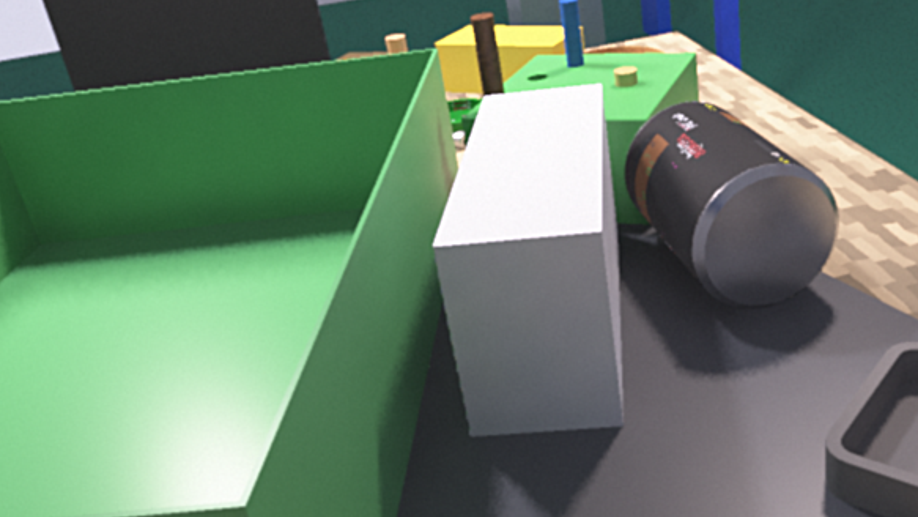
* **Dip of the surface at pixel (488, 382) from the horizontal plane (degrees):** 90 degrees
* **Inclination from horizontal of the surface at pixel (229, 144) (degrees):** 90 degrees
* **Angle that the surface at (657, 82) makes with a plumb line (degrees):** 90 degrees
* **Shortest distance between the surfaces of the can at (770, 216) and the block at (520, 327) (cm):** 0.7 centimetres
